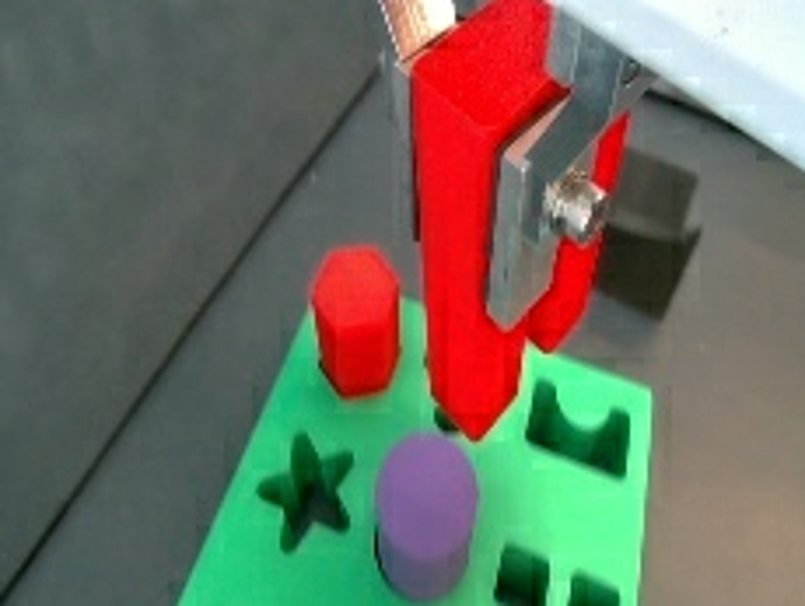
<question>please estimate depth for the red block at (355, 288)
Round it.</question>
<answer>Roughly 0.31 m.</answer>
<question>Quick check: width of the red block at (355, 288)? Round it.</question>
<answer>Roughly 0.05 m.</answer>
